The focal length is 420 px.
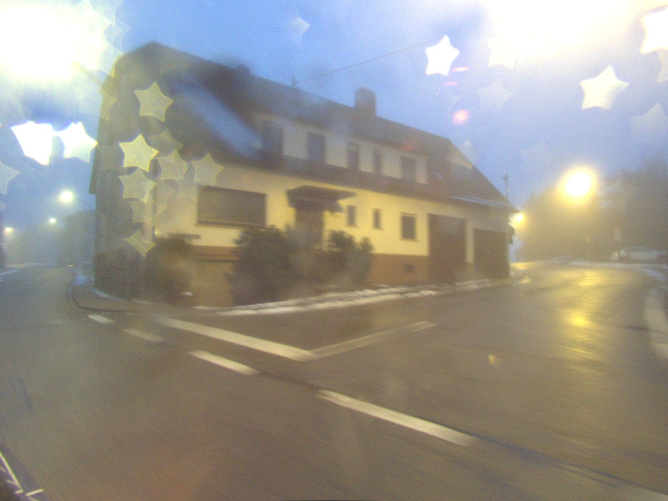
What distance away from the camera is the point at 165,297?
495 inches

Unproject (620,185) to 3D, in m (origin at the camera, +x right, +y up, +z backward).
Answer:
(26.31, 5.76, -38.40)

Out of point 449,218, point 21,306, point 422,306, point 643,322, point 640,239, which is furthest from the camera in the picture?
point 640,239

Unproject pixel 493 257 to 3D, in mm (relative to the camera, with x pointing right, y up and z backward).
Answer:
(9839, -440, -25823)

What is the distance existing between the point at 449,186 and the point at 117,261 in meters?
17.4

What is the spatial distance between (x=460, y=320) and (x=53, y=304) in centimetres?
1294

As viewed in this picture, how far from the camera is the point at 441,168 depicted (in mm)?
23438

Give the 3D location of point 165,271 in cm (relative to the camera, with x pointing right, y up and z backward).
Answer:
(-511, -61, -1260)

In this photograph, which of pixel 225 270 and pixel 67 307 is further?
pixel 225 270

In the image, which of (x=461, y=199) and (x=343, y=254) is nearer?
(x=343, y=254)

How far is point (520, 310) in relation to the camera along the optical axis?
10767 mm

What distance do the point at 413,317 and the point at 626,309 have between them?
17.7ft

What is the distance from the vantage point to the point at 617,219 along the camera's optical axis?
3877 cm

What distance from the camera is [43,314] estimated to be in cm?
1128

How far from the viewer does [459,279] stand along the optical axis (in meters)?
23.9

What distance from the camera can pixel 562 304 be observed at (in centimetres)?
1158

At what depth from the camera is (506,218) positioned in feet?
88.5

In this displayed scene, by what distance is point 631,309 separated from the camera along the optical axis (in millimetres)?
10559

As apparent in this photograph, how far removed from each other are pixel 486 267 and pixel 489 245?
4.79 ft

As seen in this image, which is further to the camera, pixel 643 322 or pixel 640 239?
pixel 640 239

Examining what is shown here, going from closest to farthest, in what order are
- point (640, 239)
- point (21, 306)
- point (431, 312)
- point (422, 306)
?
point (431, 312) → point (422, 306) → point (21, 306) → point (640, 239)

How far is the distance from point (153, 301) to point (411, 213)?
13.3 metres

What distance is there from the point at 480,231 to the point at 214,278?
54.7 feet
